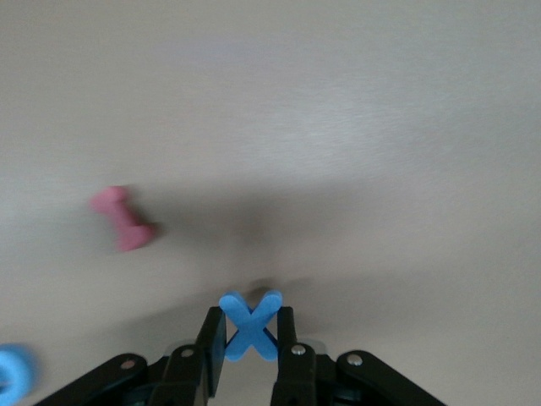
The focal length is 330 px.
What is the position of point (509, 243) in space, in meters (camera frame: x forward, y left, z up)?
(0.160, -0.117, -0.019)

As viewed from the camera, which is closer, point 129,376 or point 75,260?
point 129,376

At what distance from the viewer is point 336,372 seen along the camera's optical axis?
0.364ft

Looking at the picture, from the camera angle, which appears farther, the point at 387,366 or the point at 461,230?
the point at 461,230

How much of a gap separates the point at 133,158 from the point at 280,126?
0.240ft

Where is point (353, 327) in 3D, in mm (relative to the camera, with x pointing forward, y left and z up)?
(166, -41, -63)

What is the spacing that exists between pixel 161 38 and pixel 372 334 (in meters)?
0.18

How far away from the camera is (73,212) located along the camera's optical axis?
0.536ft

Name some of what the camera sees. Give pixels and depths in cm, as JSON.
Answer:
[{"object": "tabletop", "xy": [338, 127], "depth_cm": 15.7}]

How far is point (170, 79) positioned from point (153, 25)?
0.03m

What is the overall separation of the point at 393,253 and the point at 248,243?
0.236 feet

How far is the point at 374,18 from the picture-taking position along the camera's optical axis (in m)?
0.15

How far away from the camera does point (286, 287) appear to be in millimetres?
165

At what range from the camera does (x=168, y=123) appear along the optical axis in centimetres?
15.8

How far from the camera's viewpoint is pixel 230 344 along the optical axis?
15.1 centimetres

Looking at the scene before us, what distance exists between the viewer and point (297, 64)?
0.15 meters

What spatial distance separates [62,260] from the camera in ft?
0.54
